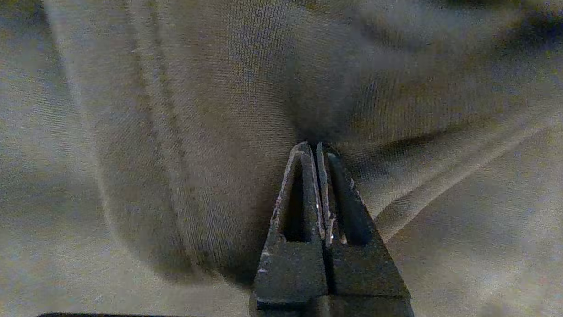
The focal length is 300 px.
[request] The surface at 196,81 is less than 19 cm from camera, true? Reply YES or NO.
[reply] YES
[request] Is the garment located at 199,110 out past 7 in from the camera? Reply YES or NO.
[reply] NO
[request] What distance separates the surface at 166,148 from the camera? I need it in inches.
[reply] 4.6 in
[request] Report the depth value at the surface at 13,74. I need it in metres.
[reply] 0.106 m
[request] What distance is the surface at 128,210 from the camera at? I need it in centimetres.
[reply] 12.1 cm
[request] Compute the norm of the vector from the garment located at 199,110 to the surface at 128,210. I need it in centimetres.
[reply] 5.1 cm
